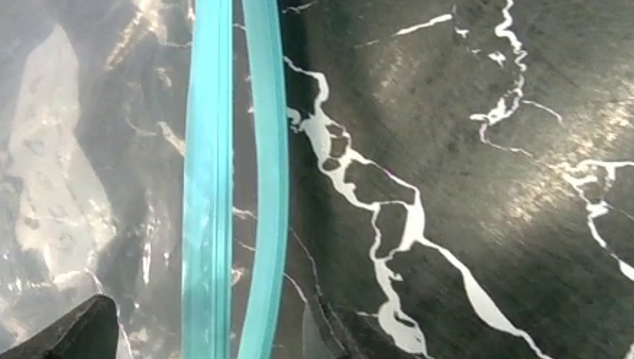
sensor-to-pixel <462, 352> distance (centimetres): 19.7
pixel <2, 135> camera range (centimetres): 31.0
pixel <96, 274> distance from lens (centimetres): 27.6
pixel <207, 178> depth value (centimetres): 17.0
distance from camera to pixel <210, 146> (centimetres): 17.2
straight-line distance pixel <96, 274> to pixel <462, 352> (centimetres): 16.6
pixel <560, 329> depth from viewpoint (centimetres): 18.4
depth at pixel <135, 60> (centimetres): 26.4
